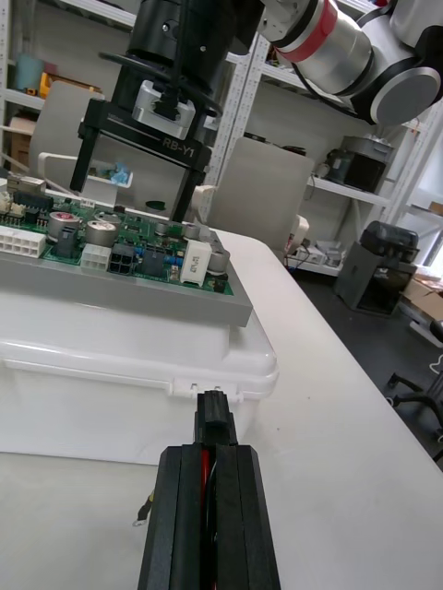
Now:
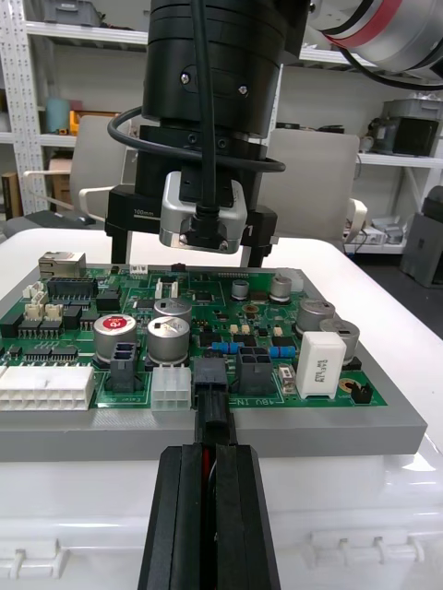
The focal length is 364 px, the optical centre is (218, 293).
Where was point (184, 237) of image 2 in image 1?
moved
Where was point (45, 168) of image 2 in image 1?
[5, 124]
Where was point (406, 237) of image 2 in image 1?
[343, 262]
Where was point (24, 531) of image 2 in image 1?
out of view
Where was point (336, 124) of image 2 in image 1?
[299, 147]
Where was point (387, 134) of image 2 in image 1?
[341, 165]
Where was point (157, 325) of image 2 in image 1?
[94, 223]
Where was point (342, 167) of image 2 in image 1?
[295, 185]
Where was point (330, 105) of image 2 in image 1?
[297, 128]
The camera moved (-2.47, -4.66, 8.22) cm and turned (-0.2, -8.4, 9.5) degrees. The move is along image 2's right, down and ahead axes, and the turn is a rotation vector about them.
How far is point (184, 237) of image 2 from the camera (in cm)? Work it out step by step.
Same point in image 1: it moved, so can't triangulate
Depth by eye ≈ 16.0 cm
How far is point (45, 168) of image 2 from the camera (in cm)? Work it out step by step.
Same point in image 1: (5, 124)
Lens distortion: small
Without the rotation = (5, 124) rotated by (0.2, 8.4, -9.5) degrees = (49, 166)
Shift in x = 49 − 45 = 4 px, too small to triangulate
Depth by eye ≈ 224.6 cm
